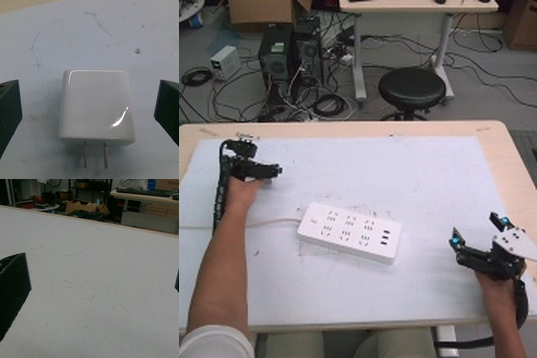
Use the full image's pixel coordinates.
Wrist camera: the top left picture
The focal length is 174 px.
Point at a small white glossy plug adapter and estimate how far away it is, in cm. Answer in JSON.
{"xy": [97, 107], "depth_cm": 10.8}
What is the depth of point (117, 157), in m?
0.121
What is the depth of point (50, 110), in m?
0.138
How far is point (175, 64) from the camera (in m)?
0.152
